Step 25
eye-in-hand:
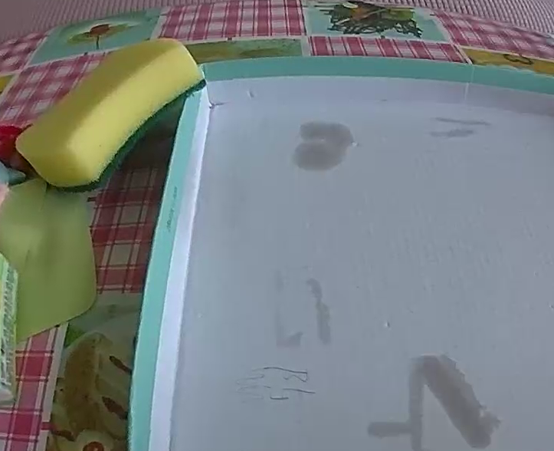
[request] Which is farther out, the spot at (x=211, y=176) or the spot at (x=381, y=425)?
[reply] the spot at (x=211, y=176)
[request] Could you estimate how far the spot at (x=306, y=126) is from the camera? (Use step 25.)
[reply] About 26.3 cm.
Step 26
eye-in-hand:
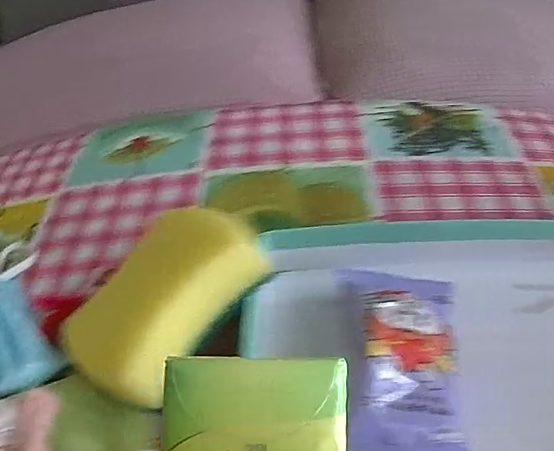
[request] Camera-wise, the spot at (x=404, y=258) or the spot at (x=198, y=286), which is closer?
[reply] The closer one is the spot at (x=198, y=286).
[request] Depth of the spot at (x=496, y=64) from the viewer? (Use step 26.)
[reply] 46.2 cm.
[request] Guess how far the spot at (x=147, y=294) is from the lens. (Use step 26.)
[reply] Roughly 20.0 cm from the viewpoint.
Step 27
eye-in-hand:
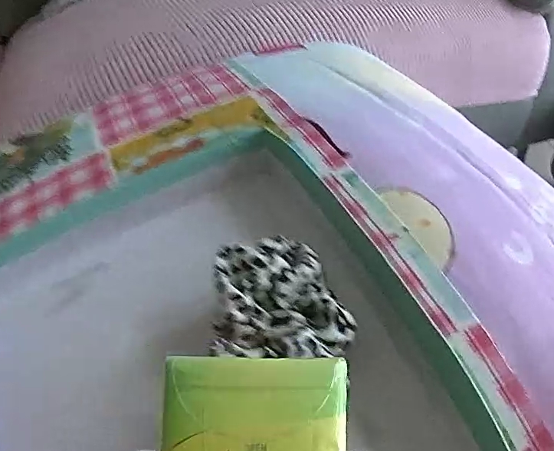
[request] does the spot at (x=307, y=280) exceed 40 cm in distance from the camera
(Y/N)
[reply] N
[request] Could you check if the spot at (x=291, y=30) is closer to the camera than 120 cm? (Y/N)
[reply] Y
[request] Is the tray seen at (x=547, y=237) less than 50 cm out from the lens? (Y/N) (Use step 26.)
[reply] Y
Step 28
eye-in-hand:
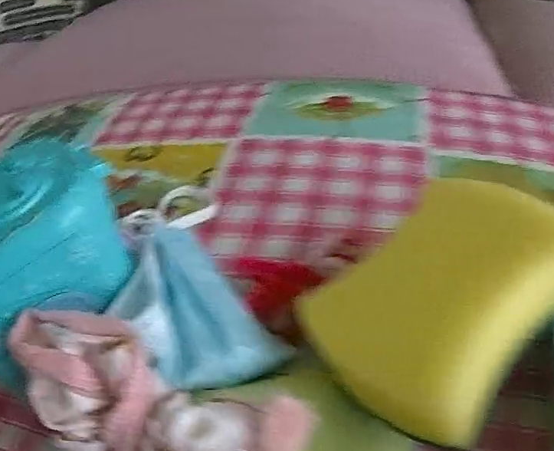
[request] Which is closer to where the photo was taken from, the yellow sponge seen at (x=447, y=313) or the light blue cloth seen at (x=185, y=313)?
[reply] It's the yellow sponge.
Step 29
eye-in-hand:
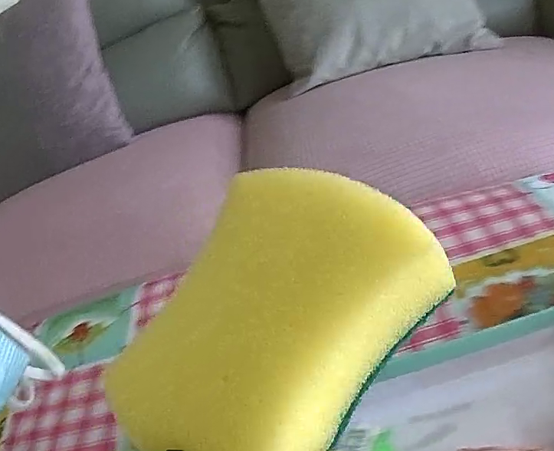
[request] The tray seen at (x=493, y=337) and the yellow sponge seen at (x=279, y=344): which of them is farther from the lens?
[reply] The tray lies farther out.
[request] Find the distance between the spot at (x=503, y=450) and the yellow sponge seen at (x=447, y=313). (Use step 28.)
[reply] Straight line: 6.3 cm.
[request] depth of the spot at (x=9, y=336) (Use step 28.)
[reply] Somewhere near 13.5 cm.
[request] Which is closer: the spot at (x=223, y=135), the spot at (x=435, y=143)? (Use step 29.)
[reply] It's the spot at (x=435, y=143).
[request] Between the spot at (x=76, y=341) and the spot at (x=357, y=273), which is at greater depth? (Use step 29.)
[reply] It would be the spot at (x=76, y=341).
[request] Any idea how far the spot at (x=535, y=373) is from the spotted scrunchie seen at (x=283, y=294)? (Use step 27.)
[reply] ~11.7 cm
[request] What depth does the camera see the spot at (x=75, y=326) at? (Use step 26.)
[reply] It's about 21.1 cm away.
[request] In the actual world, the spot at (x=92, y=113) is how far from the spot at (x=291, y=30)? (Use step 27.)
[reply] Roughly 23.6 cm in a straight line.
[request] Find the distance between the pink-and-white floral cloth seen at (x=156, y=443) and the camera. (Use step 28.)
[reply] 12.3 cm, roughly.
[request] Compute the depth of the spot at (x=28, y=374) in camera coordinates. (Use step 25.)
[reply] 16.9 cm, roughly.
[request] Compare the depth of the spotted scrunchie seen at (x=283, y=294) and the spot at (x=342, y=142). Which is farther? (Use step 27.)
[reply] Probably the spot at (x=342, y=142).
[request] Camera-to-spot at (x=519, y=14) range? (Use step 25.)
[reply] About 45.6 cm from the camera.
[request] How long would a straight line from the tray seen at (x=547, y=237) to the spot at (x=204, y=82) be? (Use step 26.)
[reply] The distance is about 36.6 cm.
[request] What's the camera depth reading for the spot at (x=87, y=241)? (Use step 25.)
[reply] 21.4 cm, roughly.
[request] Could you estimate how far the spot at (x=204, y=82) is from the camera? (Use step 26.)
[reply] 47.9 cm from the camera.
